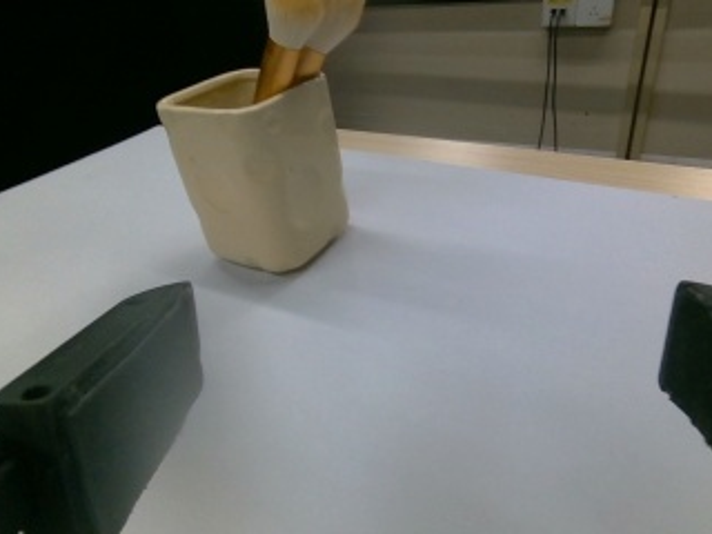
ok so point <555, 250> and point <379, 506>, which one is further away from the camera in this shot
point <555, 250>
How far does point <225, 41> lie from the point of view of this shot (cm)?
134.0 cm
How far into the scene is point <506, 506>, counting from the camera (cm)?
17.0 cm
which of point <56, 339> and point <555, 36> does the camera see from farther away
point <555, 36>
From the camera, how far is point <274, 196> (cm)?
27.7 cm
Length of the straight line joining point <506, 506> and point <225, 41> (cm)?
142.5 cm
